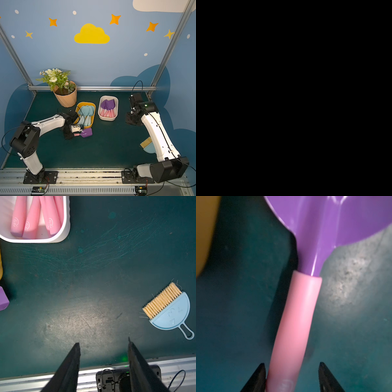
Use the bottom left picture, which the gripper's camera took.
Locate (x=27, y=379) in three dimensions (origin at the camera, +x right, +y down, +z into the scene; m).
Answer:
(-0.224, 0.255, 0.373)

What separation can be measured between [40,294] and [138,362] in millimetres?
313

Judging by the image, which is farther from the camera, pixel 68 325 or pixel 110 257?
pixel 68 325

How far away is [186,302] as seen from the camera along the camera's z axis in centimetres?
30.1

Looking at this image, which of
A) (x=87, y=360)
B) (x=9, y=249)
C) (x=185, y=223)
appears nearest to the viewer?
(x=185, y=223)

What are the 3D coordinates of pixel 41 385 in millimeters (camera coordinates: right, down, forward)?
(-182, 274, 374)

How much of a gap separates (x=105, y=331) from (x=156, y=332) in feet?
0.499

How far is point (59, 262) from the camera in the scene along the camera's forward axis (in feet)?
0.987

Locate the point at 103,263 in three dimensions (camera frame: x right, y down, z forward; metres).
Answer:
(0.015, -0.078, 0.297)

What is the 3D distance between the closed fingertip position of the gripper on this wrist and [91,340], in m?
0.259

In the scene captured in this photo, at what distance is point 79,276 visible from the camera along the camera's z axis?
30.6 cm

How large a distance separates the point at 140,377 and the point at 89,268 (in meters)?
0.263

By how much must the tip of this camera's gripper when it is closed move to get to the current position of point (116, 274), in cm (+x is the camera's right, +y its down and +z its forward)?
(4.8, -9.7, 20.3)

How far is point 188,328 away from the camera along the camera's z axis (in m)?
0.319

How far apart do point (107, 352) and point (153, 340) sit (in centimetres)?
14.5

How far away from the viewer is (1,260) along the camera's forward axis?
304 mm

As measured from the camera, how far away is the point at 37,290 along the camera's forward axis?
0.318m

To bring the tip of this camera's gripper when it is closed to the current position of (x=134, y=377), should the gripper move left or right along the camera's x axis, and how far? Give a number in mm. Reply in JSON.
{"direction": "right", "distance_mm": 23}

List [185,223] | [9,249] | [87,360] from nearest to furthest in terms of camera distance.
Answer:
1. [185,223]
2. [9,249]
3. [87,360]

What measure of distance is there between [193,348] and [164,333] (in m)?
0.103

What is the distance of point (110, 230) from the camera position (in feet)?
0.920

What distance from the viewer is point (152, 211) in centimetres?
26.7

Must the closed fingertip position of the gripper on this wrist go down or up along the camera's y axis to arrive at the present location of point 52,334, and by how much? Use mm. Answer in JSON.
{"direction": "down", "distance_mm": 66}

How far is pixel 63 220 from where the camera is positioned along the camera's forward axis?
25.7 cm

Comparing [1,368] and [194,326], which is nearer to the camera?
[194,326]

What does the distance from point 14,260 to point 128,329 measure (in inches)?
14.56

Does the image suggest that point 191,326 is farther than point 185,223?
Yes
